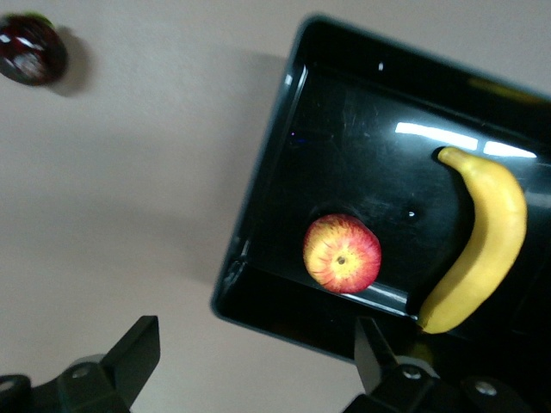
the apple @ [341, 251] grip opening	6.8 centimeters.
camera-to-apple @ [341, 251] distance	28.9 centimeters.
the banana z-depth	30.8 centimeters.
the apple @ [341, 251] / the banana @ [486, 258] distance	14.2 centimeters.
